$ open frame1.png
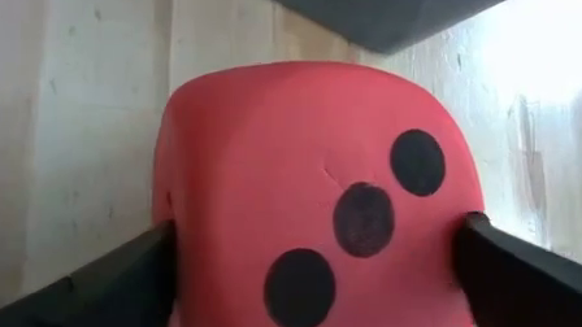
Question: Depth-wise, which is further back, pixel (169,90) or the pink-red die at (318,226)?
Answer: pixel (169,90)

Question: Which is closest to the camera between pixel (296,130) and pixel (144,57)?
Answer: pixel (296,130)

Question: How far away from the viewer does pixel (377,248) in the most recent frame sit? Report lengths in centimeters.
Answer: 9.1 centimeters

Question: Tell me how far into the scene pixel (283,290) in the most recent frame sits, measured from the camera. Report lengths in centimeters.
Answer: 8.4 centimeters

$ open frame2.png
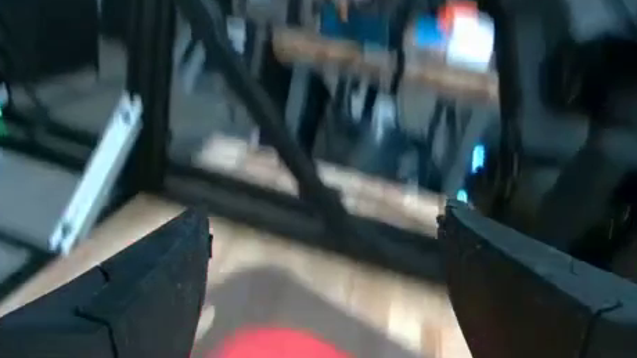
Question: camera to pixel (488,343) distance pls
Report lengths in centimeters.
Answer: 8.8 centimeters

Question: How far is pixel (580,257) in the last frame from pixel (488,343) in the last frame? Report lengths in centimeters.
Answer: 12.2 centimeters

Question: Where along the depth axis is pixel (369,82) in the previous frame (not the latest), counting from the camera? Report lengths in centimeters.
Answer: 9.6 centimeters

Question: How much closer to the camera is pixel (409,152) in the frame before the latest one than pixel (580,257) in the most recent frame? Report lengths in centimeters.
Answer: 8.9 centimeters

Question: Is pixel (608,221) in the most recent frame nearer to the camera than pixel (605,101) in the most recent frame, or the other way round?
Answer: pixel (608,221) in the most recent frame

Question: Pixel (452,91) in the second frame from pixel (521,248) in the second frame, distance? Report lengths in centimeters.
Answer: 134.7 centimeters

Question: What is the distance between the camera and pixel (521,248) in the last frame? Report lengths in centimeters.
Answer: 8.2 centimeters

